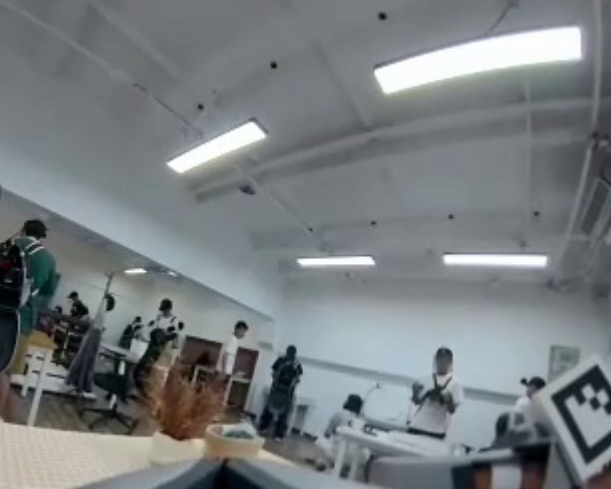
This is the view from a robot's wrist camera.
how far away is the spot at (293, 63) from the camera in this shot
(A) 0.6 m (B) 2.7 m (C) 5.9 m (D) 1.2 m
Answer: (B) 2.7 m
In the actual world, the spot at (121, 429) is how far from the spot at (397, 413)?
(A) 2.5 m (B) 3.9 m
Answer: (B) 3.9 m
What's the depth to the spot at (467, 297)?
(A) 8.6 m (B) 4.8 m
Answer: (B) 4.8 m
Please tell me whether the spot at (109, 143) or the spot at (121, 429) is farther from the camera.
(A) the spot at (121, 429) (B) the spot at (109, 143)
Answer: (B) the spot at (109, 143)
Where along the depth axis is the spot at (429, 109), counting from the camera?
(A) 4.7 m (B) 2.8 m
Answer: (B) 2.8 m
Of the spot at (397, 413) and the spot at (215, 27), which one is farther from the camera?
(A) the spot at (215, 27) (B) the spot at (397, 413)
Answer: (B) the spot at (397, 413)
